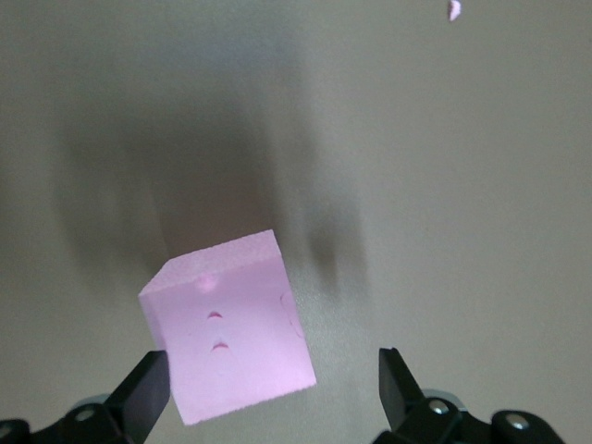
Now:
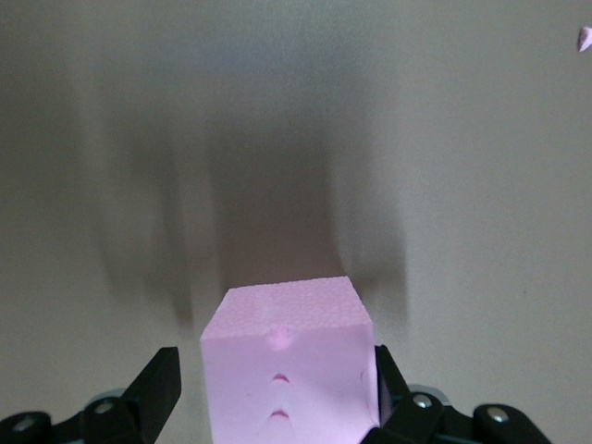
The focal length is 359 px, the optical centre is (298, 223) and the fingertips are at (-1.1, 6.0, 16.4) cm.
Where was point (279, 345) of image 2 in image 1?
[208, 288]
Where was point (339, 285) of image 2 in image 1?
[263, 236]
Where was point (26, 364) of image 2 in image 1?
out of view
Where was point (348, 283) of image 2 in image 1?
[270, 233]
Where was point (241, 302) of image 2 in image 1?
[177, 265]
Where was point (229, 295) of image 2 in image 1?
[168, 263]
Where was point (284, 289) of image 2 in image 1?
[216, 249]
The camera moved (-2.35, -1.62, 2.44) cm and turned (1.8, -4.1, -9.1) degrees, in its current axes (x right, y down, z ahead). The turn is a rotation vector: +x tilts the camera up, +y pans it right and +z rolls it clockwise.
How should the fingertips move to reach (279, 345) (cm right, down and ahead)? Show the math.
In image 1: (208, 288)
Lens distortion: small
With the camera's turn undone = (208, 288) rotated by (-1.8, 4.1, 9.1) degrees = (224, 286)
Parallax in y = 286 - 345 = -59 px
Pixels from centre = 286 - 223 = 63 px
Depth = (focal length * move down - pixels from centre * move ahead) / parallax = (359 * (-1.62) - 63 * 2.44) / (-59) = (-581.58 - 153.72) / (-59) = -735.3 / (-59) = 12.5 cm
Right of the camera = (x - centre x) * depth / focal length = (279 - 298) * 12.5 / 359 = -0.7 cm
Down from the camera = (y - centre y) * depth / focal length = (345 - 223) * 12.5 / 359 = 4.2 cm
From the fingertips = (right, down, depth) - fingertips = (-0.7, 4.2, 12.5) - (-1.1, 6.0, 16.4) = (0.4, -1.8, -3.9) cm
Between the fingers? no
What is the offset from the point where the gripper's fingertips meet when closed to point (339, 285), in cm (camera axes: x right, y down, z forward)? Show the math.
In image 1: (263, 236)
Lens distortion: small
With the camera's turn undone = (263, 236) rotated by (-1.8, 4.1, 9.1) degrees = (286, 244)
Parallax in x = 286 - 339 = -53 px
Pixels from centre = 286 - 298 = -12 px
Depth = (focal length * move right - pixels from centre * move ahead) / parallax = (359 * (-2.35) - (-12) * 2.44) / (-53) = (-843.65 - (-29.28)) / (-53) = -814.37 / (-53) = 15.4 cm
Right of the camera = (x - centre x) * depth / focal length = (339 - 298) * 15.4 / 359 = 1.8 cm
Down from the camera = (y - centre y) * depth / focal length = (285 - 223) * 15.4 / 359 = 2.7 cm
From the fingertips = (right, down, depth) - fingertips = (1.8, 2.7, 15.4) - (-1.1, 6.0, 16.4) = (2.9, -3.3, -1.0) cm
Between the fingers? no
